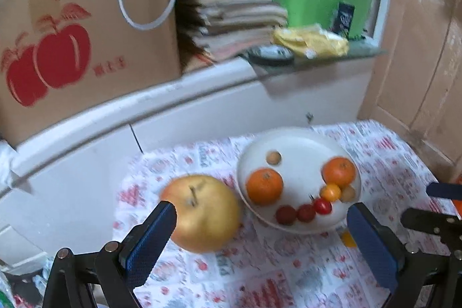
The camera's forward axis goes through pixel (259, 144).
[request] What is the 3D position of the yellow apple relative to the camera, given as x, y, z in cm with axes x right, y down, z forward?
[reply] (-5.0, 6.4, 18.7)
